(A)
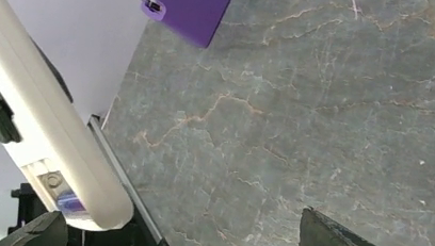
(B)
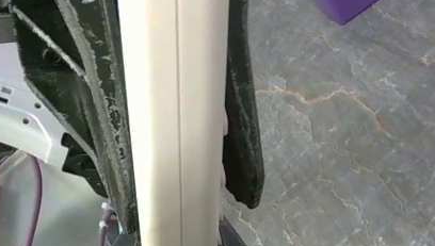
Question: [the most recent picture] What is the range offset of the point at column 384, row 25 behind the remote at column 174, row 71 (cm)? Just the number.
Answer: 39.1

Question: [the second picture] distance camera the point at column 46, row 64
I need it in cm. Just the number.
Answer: 14.7

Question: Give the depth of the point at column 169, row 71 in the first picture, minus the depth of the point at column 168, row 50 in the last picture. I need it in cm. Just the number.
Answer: 54.7

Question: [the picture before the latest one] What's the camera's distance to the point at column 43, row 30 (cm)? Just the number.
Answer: 71.0

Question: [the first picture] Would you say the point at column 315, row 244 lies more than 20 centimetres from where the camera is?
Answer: no

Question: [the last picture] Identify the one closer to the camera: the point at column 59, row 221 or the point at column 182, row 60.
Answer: point at column 182, row 60

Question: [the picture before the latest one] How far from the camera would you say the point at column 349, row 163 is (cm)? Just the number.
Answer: 35.1

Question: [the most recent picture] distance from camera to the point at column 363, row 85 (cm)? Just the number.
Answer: 44.6

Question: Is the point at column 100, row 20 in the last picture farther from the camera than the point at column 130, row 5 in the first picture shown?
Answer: no

